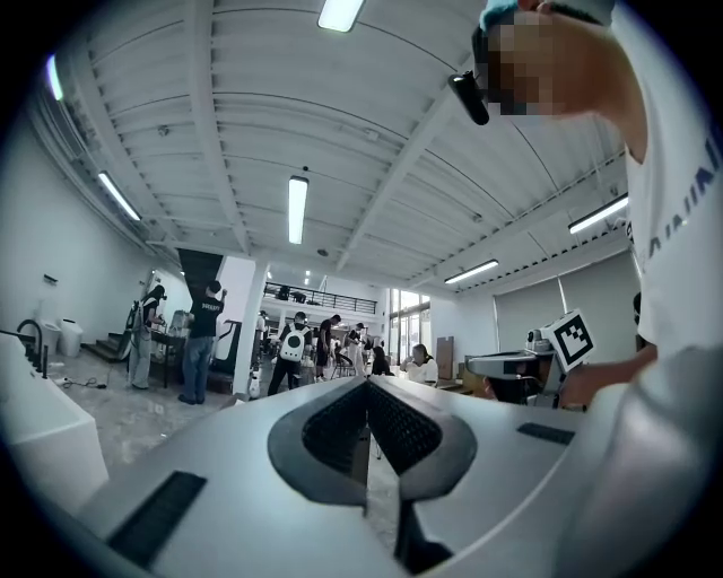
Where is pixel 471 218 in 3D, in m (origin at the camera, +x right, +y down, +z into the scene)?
(1.472, -0.995, 2.020)

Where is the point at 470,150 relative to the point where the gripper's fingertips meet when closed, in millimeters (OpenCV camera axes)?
(982, -1364, 1063)

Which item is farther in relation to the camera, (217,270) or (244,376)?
(217,270)

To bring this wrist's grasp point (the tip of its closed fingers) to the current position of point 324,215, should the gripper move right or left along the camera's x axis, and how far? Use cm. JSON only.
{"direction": "left", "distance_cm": 56.3}

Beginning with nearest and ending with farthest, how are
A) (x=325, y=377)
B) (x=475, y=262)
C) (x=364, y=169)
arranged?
(x=364, y=169) < (x=475, y=262) < (x=325, y=377)

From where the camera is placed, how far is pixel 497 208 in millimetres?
1744

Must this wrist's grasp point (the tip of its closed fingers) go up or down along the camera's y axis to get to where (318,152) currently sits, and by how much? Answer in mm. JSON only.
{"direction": "up", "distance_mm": 1402}

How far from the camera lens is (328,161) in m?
1.473

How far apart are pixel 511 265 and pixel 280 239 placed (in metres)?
4.738

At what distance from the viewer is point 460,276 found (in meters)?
2.976

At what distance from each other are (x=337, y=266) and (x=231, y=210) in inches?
82.35

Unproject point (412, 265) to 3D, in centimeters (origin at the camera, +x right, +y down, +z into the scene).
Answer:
(102.9, -52.8, 352.3)

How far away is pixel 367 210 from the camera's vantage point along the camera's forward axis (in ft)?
6.608

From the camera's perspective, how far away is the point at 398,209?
6.781 feet

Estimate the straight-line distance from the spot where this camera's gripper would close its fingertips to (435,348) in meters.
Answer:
5.718

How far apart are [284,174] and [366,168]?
927 millimetres

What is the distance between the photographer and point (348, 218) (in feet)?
7.571

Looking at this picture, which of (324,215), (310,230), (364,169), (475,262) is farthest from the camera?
(475,262)

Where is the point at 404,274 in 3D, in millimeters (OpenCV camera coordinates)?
(969, -378, 3994)

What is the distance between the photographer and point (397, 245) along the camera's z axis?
112.23 inches

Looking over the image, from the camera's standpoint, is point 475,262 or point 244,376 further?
point 475,262

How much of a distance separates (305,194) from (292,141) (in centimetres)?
54.3

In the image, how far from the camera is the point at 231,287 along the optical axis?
299.7 cm

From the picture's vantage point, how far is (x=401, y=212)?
2.117 meters

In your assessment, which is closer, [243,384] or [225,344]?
[243,384]

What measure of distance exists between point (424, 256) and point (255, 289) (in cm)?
321.7

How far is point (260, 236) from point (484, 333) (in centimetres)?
558.6
